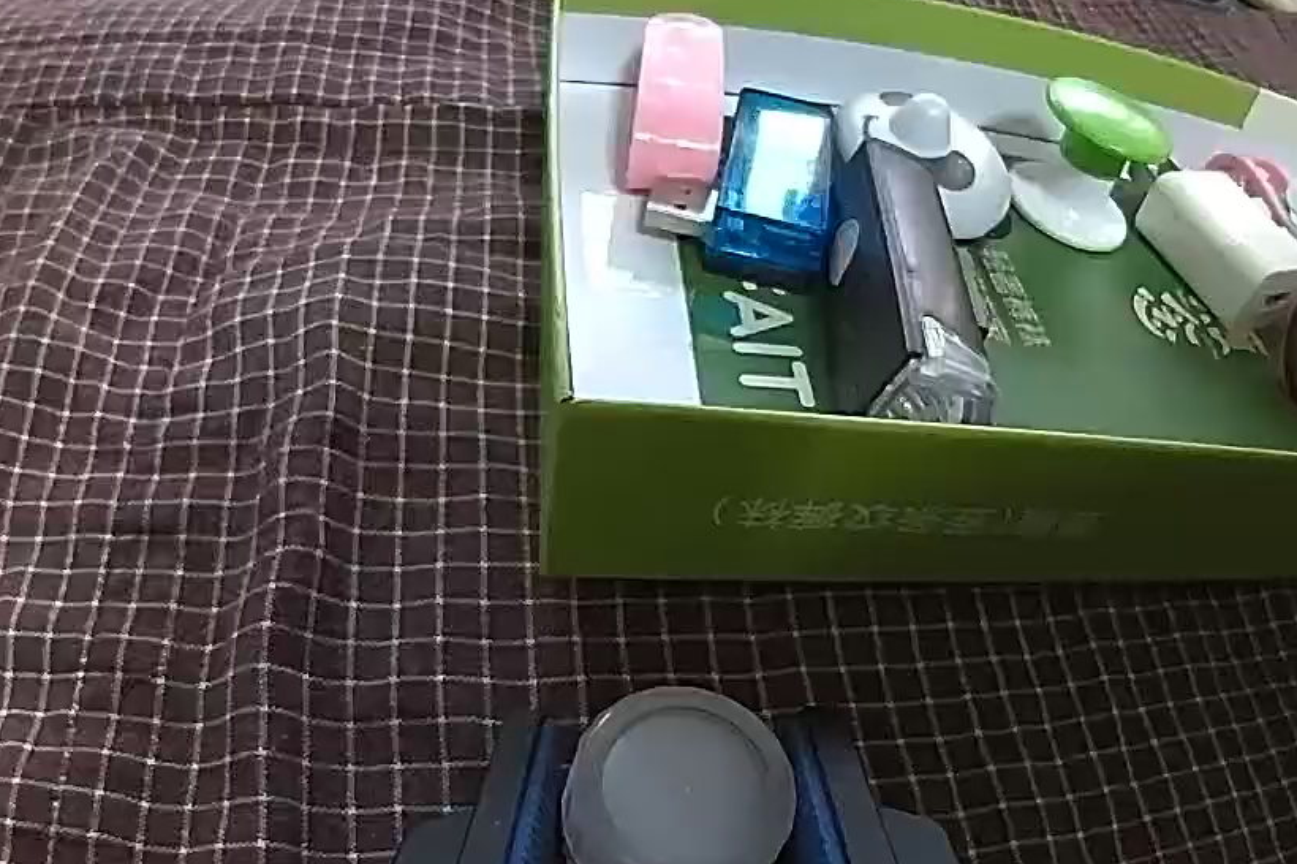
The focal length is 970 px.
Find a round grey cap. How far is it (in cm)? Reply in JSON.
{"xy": [677, 812], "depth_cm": 10.4}
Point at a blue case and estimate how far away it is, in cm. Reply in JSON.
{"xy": [775, 179], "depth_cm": 17.9}
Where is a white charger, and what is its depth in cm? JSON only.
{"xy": [1231, 242], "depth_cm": 19.6}
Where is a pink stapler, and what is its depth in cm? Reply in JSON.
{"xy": [677, 108], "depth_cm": 18.2}
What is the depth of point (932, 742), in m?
0.13
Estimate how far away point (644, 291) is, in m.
0.18
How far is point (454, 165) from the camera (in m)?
0.21
